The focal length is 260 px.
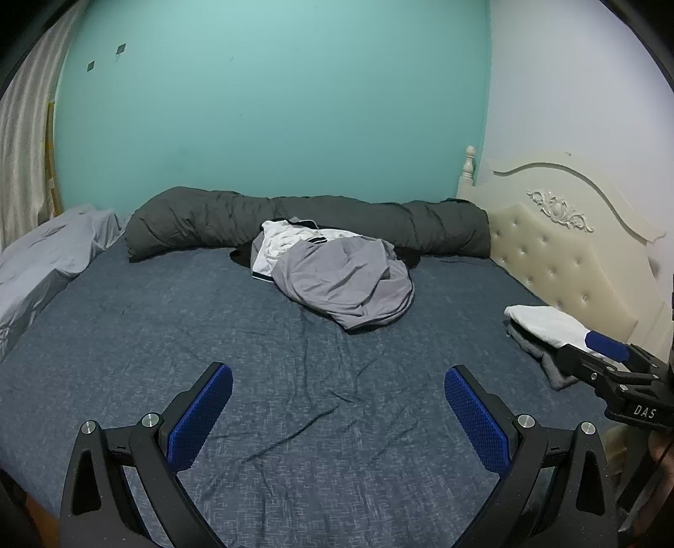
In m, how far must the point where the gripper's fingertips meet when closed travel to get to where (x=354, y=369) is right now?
0.474

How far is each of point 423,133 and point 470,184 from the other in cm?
40.8

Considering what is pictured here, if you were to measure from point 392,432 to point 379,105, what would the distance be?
140.6 centimetres

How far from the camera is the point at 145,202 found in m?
1.139

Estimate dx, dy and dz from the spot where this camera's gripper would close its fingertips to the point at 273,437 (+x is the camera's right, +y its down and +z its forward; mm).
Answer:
(-118, 240, 278)

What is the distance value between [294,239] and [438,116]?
1.094m

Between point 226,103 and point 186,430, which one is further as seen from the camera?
point 226,103

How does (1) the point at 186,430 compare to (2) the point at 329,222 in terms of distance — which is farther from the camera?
(2) the point at 329,222

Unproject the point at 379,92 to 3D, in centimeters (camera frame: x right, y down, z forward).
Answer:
(21.8, -101.8, 106.5)

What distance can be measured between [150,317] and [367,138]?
1.263 m

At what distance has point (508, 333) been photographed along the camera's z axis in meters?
0.707

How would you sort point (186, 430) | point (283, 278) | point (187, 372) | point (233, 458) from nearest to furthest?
point (186, 430)
point (233, 458)
point (187, 372)
point (283, 278)

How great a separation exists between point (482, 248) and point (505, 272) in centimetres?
16.9

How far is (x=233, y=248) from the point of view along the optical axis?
3.323 feet

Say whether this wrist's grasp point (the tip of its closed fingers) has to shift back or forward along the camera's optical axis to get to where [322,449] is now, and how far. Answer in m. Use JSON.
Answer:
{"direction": "forward", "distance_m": 0.269}

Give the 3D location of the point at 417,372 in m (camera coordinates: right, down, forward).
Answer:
(0.192, 0.204, 0.583)

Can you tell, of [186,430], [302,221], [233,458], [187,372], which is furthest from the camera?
[302,221]

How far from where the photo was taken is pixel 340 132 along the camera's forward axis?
1.163 metres

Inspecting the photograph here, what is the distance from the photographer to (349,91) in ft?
3.440

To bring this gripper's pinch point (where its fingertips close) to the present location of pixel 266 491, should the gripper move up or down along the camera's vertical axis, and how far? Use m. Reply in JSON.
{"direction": "down", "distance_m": 0.293}

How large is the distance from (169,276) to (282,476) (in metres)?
0.780

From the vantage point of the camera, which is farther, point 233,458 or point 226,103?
point 226,103

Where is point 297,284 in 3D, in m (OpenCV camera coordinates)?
(-0.121, -0.009, 0.766)

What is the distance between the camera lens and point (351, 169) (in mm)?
1274

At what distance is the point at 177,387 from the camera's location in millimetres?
445

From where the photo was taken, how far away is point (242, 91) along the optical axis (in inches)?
37.99

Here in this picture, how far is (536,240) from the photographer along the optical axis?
0.858 m
